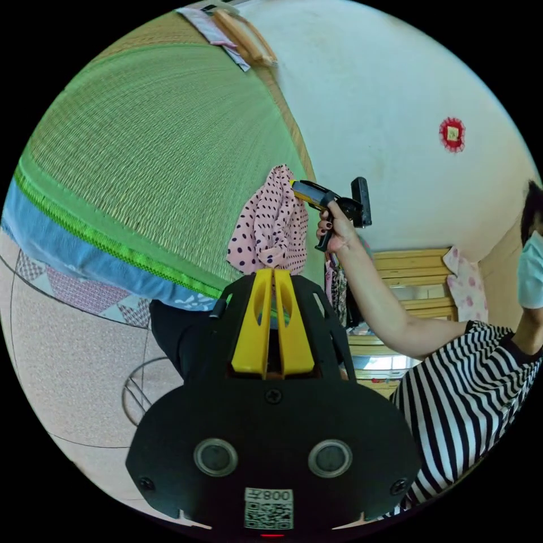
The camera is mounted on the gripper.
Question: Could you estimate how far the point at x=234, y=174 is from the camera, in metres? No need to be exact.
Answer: The camera is 0.29 metres from the point at x=234, y=174.

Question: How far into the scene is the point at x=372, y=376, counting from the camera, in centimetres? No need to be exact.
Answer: That's 157 centimetres.

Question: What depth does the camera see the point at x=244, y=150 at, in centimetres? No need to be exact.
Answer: Maybe 32 centimetres.

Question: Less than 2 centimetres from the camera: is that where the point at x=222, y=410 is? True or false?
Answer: false

